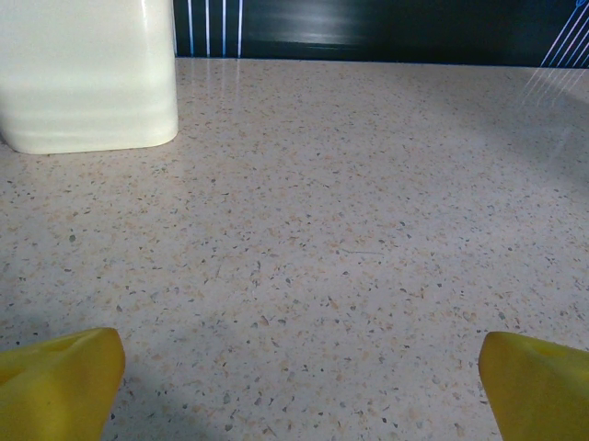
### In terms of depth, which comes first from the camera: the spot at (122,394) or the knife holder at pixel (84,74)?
spot at (122,394)

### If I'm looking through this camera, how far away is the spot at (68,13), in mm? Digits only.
194

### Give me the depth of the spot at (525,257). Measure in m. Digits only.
0.251

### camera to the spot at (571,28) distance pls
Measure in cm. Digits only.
55.3

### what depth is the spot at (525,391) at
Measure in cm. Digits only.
7.5

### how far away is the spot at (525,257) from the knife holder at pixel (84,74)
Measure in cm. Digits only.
31.7

